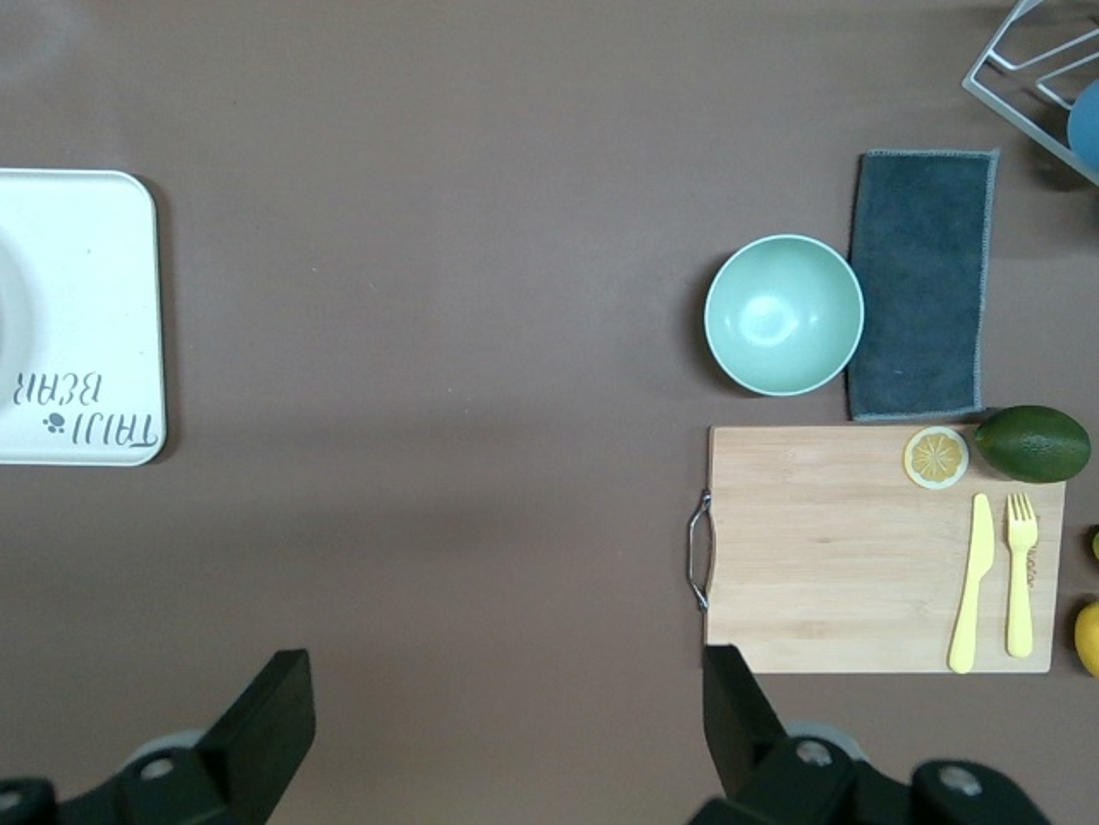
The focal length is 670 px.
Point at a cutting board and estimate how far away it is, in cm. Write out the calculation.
Position in the image: (837, 566)
Edge pixels: (713, 548), (1058, 548)
Size in pixels = 1058 − 713 = 345 px
True size ≈ 32.4 cm
Distance = focal length × true size / size in pixels = 670 × 32.4 / 345 = 62.9 cm
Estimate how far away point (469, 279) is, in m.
0.595
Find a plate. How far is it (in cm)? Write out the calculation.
Position in the image: (81, 365)
Edge pixels: (83, 171), (83, 464)
Size in pixels = 464 − 171 = 293 px
True size ≈ 26.4 cm
Distance = focal length × true size / size in pixels = 670 × 26.4 / 293 = 60.4 cm
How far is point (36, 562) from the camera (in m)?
0.625
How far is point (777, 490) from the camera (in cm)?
60.7
